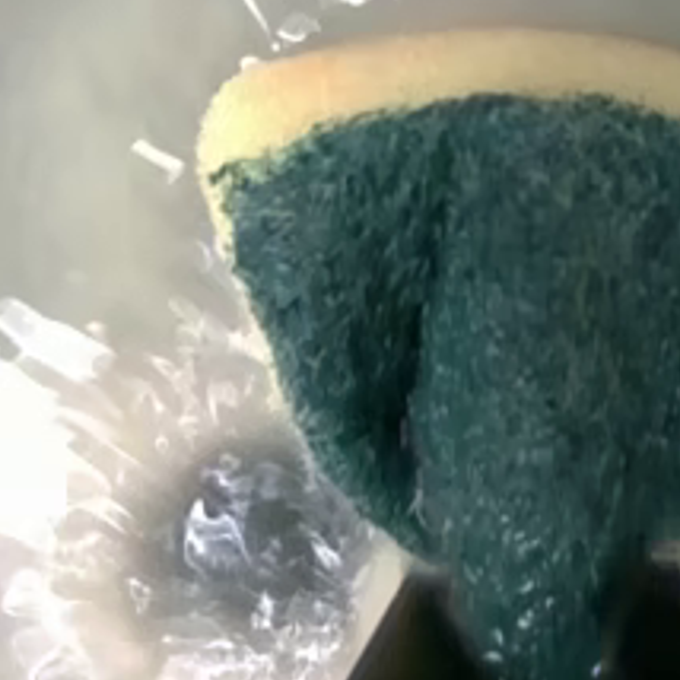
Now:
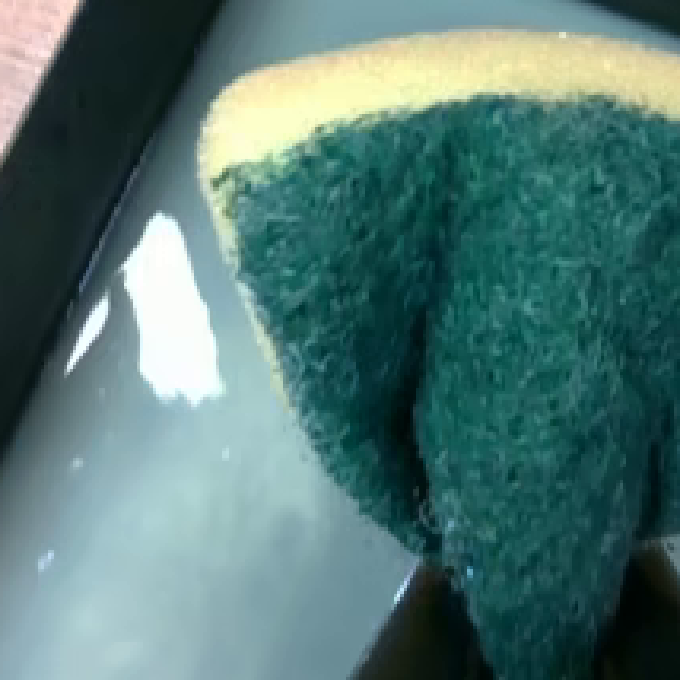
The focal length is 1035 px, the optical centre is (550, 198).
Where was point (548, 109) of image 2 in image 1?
moved
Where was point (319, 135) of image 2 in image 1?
moved
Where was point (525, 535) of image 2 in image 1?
moved
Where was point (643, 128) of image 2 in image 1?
moved
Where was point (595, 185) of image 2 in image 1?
moved
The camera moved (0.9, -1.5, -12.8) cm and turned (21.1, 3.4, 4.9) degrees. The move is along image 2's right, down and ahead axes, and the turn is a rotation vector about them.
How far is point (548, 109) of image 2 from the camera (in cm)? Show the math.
Same point in image 1: it moved, so can't triangulate
Depth ≈ 6.4 cm
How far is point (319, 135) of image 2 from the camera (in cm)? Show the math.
Same point in image 1: it moved, so can't triangulate
Depth ≈ 6.2 cm
